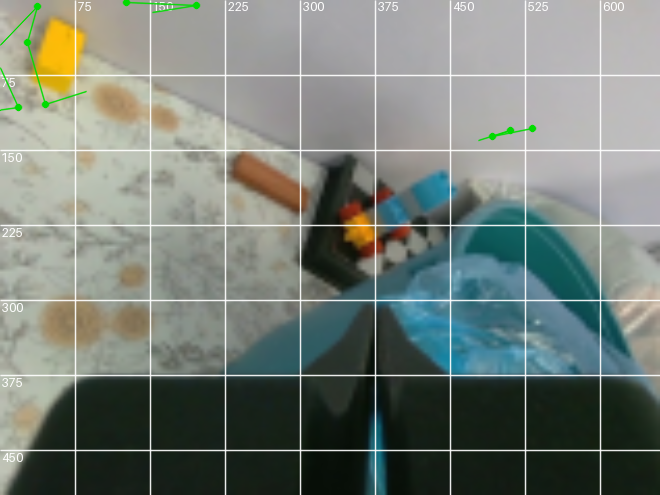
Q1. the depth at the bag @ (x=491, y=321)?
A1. Approximately 17.7 cm

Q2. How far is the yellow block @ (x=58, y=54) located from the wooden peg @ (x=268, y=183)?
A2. Approximately 20.4 cm

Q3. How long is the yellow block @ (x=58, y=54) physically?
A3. Approximately 5.5 cm

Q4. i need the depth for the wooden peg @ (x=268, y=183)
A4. Approximately 47.7 cm

